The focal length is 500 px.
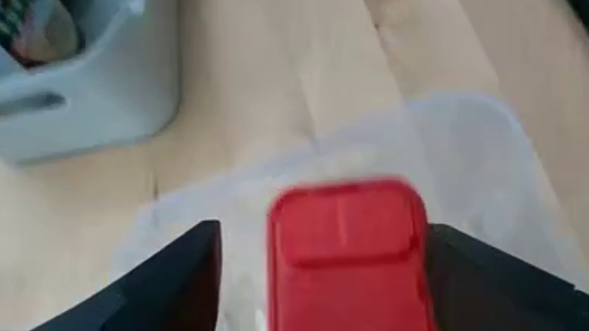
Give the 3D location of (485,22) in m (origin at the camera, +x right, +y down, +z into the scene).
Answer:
(0.101, -0.076, 0.272)

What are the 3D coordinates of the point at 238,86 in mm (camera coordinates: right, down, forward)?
(-32, -45, 283)

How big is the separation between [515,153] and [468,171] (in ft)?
0.076

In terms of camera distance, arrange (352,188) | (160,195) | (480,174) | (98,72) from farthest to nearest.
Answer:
(160,195) > (480,174) > (98,72) > (352,188)

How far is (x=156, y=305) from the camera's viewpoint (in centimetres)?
6.8

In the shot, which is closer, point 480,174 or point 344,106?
point 480,174

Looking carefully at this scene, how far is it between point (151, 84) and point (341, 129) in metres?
0.099

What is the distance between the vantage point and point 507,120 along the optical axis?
24.7 centimetres

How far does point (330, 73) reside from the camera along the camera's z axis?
276 mm

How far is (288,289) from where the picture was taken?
13.9 cm

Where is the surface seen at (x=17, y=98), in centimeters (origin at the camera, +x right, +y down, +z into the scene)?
(-12.7, -3.1, 22.2)

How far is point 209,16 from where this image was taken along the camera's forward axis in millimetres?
308

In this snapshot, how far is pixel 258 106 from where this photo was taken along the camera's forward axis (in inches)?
10.84

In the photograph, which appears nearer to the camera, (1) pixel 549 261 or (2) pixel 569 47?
(1) pixel 549 261

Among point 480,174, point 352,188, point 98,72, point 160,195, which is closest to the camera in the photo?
point 352,188

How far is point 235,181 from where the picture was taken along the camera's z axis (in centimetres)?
25.9

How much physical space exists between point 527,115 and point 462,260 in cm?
18.3

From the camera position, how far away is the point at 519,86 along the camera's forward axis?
254mm

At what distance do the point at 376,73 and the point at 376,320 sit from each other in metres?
0.166

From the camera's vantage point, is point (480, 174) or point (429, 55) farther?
point (429, 55)

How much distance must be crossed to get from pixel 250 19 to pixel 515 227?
184mm

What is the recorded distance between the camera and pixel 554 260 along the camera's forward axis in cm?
21.9

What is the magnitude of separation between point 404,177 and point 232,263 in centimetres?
9.2
